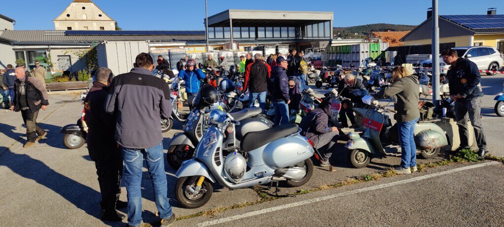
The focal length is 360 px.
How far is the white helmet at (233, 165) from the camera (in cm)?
443.8
